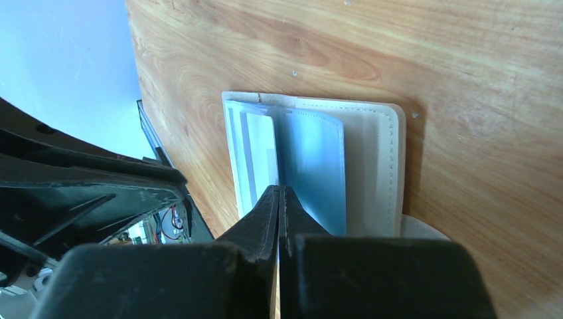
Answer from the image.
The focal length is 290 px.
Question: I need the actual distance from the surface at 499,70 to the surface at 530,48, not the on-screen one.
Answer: 0.3 in.

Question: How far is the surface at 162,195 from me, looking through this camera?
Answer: 6.5 in.

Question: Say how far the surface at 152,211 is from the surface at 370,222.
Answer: 5.0 in.

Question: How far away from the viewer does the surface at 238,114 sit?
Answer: 7.6 in.

